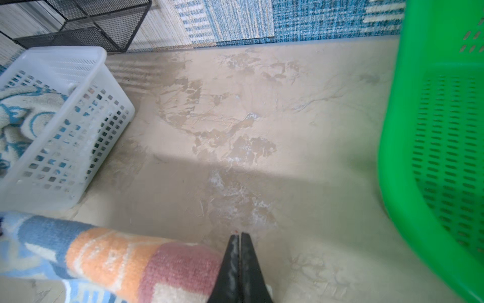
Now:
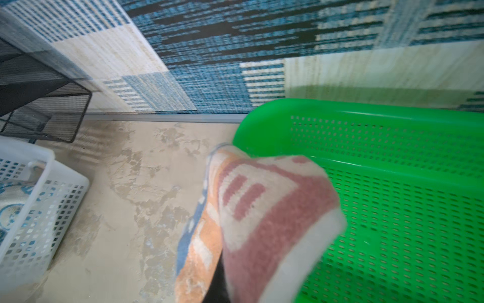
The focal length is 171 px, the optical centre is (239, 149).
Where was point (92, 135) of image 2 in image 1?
[139, 67]
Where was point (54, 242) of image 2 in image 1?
[91, 169]
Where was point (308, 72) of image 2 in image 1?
out of view
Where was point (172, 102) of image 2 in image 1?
[246, 22]
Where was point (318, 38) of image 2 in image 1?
out of view
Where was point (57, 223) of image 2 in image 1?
[96, 145]
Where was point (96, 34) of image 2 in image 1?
out of view
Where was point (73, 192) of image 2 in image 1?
[118, 114]
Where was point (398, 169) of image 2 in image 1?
out of view
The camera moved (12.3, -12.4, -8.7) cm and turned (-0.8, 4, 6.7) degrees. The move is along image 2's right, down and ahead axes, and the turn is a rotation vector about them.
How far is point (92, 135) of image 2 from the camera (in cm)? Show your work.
Same point in image 1: (139, 67)
Lens distortion: small, but non-square pixels can throw off triangulation
Depth ≈ 48.3 cm
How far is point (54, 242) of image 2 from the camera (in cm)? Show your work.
Same point in image 1: (91, 169)
Lens distortion: small, but non-square pixels can throw off triangulation
Depth ≈ 35.5 cm
